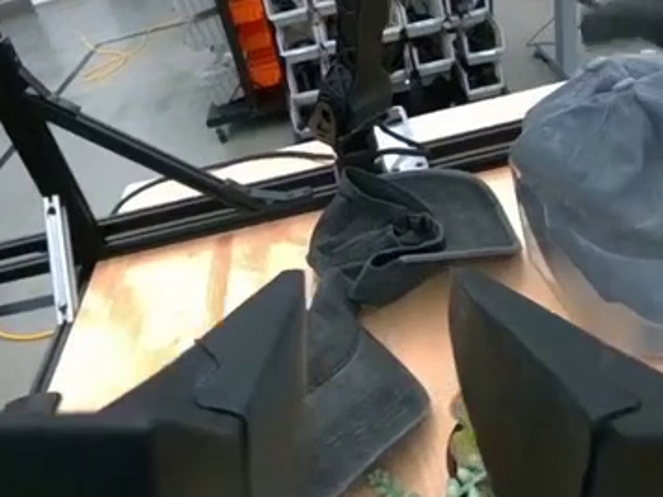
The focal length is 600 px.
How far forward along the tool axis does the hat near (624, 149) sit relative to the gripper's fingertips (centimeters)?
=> Something like 30.8 centimeters.
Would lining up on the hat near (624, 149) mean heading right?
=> yes
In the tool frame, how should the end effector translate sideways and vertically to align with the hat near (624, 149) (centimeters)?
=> It's 20.7 centimeters to the right and 6.6 centimeters down in the gripper's frame.
